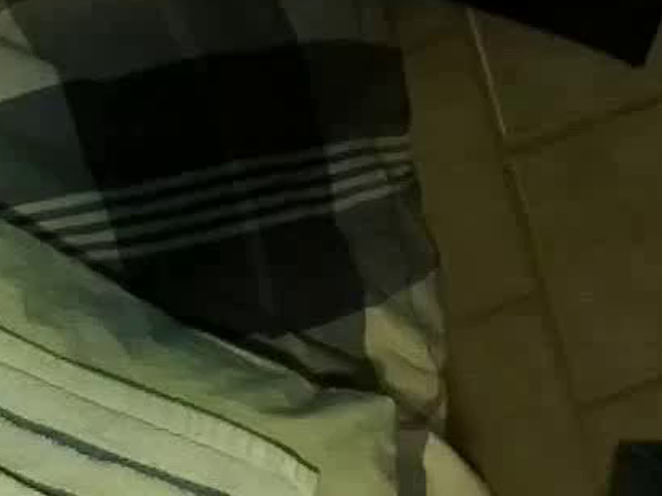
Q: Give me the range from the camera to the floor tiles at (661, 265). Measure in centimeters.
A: 144.4 centimeters
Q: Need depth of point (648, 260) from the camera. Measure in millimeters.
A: 1441 millimeters
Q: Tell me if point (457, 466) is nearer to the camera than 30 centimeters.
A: no
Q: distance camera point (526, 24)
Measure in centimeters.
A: 130.1 centimeters
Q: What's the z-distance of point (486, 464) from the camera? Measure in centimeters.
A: 144.7 centimeters
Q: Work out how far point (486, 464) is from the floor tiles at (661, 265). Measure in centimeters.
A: 29.7 centimeters
